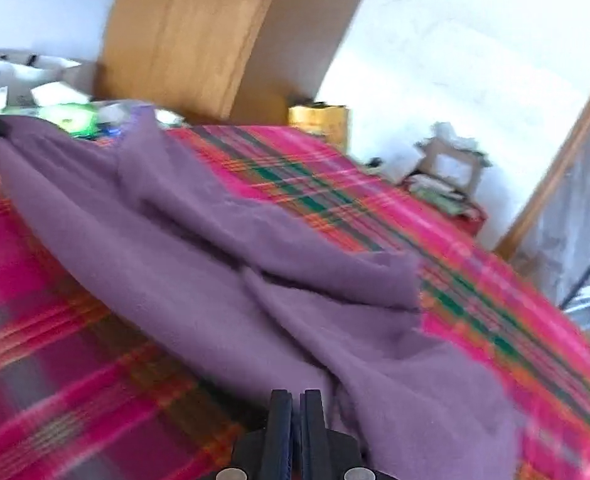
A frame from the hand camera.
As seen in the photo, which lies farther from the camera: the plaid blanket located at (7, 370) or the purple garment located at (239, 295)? I'd go with the purple garment.
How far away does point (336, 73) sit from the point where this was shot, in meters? About 1.541 m from the camera.
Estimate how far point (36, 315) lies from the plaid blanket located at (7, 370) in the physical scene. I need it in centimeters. 4.8 cm
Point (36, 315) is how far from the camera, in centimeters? Looks like 21.0 cm.
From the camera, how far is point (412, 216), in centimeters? 59.9 cm from the camera.
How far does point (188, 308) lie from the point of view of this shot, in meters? 0.226 m, roughly.
